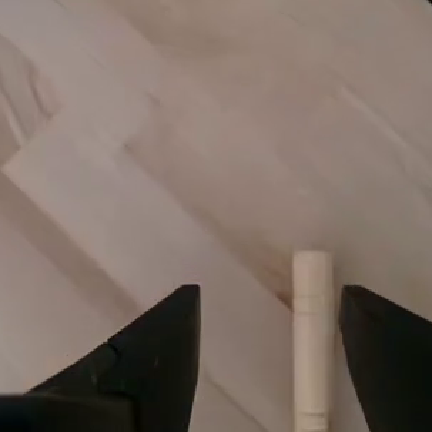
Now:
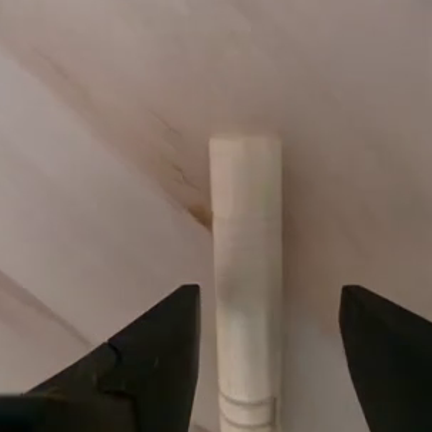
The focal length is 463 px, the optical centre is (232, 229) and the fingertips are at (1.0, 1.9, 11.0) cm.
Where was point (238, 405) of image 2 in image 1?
[307, 416]
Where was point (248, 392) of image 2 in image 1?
[313, 406]
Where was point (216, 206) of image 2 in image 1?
[295, 291]
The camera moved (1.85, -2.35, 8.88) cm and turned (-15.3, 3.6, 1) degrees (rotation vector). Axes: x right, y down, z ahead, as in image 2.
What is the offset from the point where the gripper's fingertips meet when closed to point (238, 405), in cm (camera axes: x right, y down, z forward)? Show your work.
Same point in image 1: (307, 416)
Lens distortion: small
With the camera's turn undone = (307, 416) rotated by (15.3, -3.6, -1) degrees = (275, 281)
Shift in y = 281 - 405 = -124 px
Pixels from centre = 281 - 229 = 52 px
Depth = (focal length * move down - pixels from centre * move ahead) / shift = (463 * (-2.35) - 52 * 8.88) / (-124) = (-1088.05 - 461.76) / (-124) = -1549.81 / (-124) = 12.5 cm
Right of the camera = (x - centre x) * depth / focal length = (238 - 232) * 12.5 / 463 = 0.2 cm
Down from the camera = (y - centre y) * depth / focal length = (405 - 229) * 12.5 / 463 = 4.8 cm
Offset = (right, down, depth) - fingertips = (0.2, 4.8, 12.5) - (1.0, 1.9, 11.0) = (-0.8, 2.9, 1.5) cm
Between the fingers? no
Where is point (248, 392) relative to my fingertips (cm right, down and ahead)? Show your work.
Same point in image 1: (313, 406)
Lens distortion: small
With the camera's turn undone = (313, 406) rotated by (15.3, -3.6, -1) degrees = (281, 273)
Shift in y = 273 - 392 = -119 px
Pixels from centre = 273 - 229 = 44 px
Depth = (focal length * move down - pixels from centre * move ahead) / shift = (463 * (-2.35) - 44 * 8.88) / (-119) = (-1088.05 - 390.72) / (-119) = -1478.77 / (-119) = 12.4 cm
Right of the camera = (x - centre x) * depth / focal length = (248 - 232) * 12.4 / 463 = 0.4 cm
Down from the camera = (y - centre y) * depth / focal length = (392 - 229) * 12.4 / 463 = 4.4 cm
Offset = (right, down, depth) - fingertips = (0.4, 4.4, 12.4) - (1.0, 1.9, 11.0) = (-0.6, 2.5, 1.4) cm
Between the fingers? no
